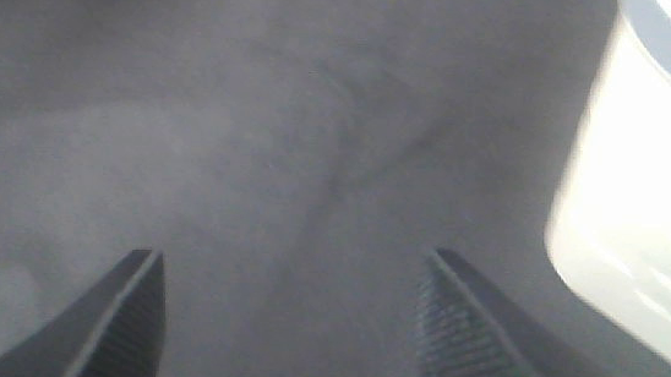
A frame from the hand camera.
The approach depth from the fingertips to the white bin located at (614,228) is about 5 inches.
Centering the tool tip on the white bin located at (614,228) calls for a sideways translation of 6 inches right.
